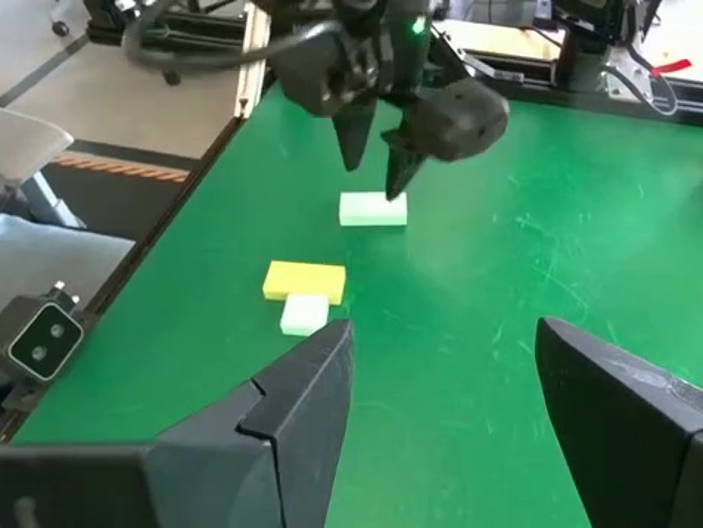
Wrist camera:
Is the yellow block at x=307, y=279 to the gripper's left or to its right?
left
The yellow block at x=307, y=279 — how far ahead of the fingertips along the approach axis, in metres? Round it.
around 0.26m
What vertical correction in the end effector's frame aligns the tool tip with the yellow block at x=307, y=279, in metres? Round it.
0.09m down
